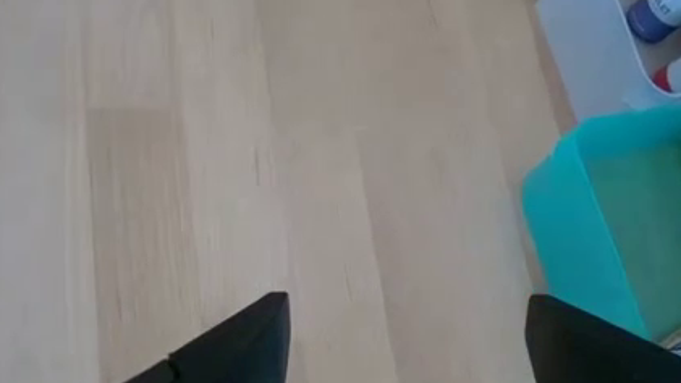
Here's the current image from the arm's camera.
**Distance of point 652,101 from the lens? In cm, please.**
29.1 centimeters

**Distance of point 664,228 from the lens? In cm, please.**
33.7 centimeters

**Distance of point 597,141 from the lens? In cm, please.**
29.6 centimeters

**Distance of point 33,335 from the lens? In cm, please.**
23.7 centimeters

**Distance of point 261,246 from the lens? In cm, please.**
27.3 centimeters

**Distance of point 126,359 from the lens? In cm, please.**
24.2 centimeters

